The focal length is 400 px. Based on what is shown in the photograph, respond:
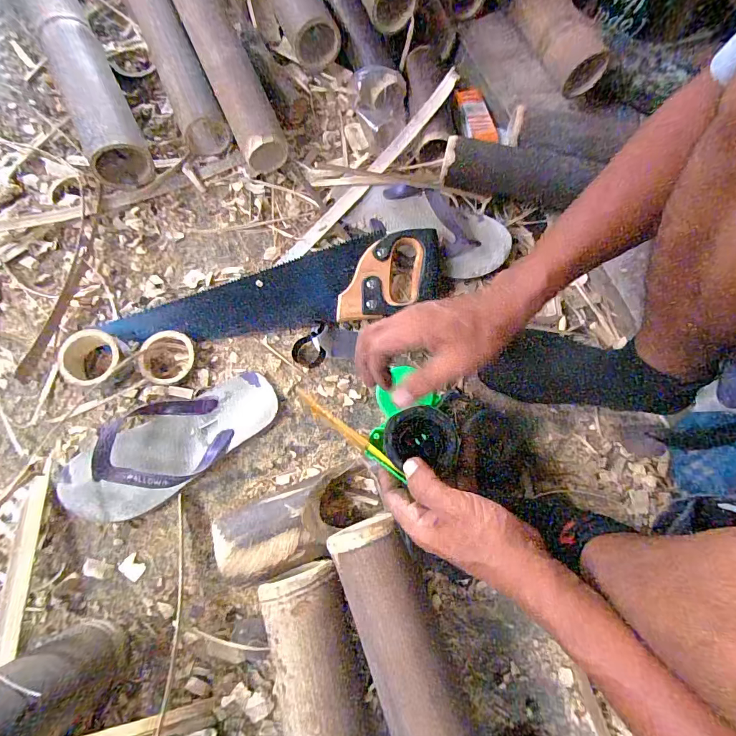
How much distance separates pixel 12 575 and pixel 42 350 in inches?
10.13

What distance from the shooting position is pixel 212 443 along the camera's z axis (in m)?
0.47

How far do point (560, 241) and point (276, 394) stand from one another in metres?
0.35

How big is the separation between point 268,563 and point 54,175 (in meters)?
0.60

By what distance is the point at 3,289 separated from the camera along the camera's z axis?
1.687ft

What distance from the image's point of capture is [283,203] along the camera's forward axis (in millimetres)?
578

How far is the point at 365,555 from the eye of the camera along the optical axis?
0.37 m

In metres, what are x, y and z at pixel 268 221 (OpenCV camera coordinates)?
(-0.142, -0.208, 0.569)

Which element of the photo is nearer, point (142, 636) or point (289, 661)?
point (289, 661)

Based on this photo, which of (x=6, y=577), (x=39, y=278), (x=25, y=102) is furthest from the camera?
(x=25, y=102)

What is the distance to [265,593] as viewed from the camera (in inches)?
15.03

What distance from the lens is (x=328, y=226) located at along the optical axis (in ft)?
1.82

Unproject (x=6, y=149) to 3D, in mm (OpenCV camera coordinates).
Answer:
(-519, -313, 575)

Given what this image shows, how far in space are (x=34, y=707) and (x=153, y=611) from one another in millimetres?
126

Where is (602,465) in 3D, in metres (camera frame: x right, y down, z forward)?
(0.290, 0.121, 0.496)

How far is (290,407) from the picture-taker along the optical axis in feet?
1.65

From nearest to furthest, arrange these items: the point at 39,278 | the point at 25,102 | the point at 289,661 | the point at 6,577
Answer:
the point at 289,661
the point at 6,577
the point at 39,278
the point at 25,102

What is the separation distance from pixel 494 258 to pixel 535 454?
0.26m

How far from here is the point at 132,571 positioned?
43.7 cm

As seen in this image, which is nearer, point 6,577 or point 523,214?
point 6,577

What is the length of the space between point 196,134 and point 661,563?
27.70 inches

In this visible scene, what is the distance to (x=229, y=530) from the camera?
40.9 cm
